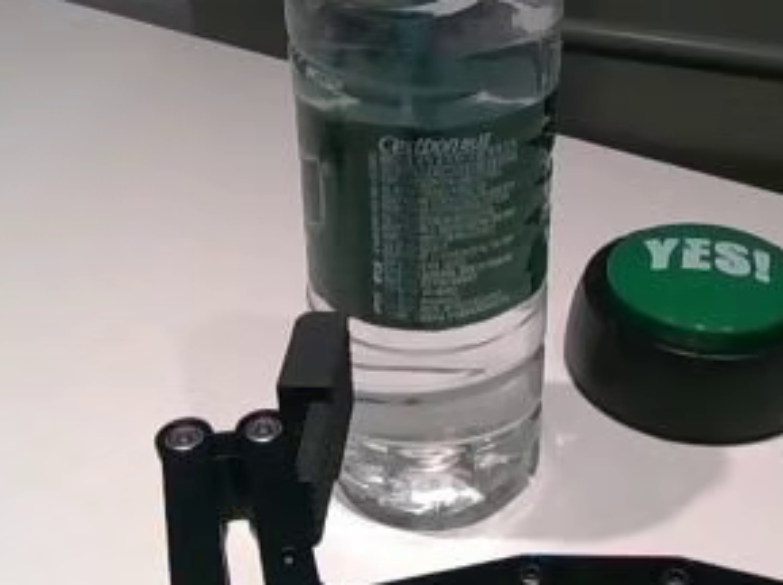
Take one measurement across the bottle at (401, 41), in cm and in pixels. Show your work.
Actual size: about 5.5 cm
Edges: (291, 41), (556, 41)
Size in the image = 556 - 291 = 265 px
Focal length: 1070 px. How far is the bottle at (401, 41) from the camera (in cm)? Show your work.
Depth = focal length * actual size / size in the image = 1070 * 5.5 / 265 = 22.2 cm
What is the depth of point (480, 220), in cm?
23.6
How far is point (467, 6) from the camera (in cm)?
20.9
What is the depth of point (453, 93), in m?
0.217
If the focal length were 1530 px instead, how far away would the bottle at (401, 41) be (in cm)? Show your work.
Depth = focal length * actual size / size in the image = 1530 * 5.5 / 265 = 31.8 cm
